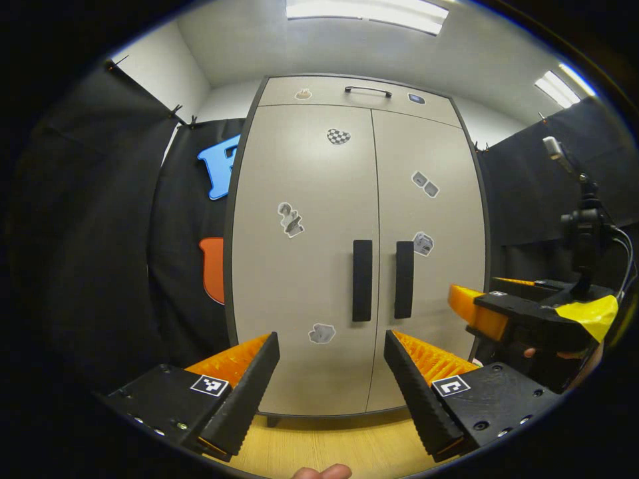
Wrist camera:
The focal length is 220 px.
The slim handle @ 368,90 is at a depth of 383 mm.
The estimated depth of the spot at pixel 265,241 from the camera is 338 mm.
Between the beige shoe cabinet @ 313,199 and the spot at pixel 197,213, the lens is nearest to the beige shoe cabinet @ 313,199.
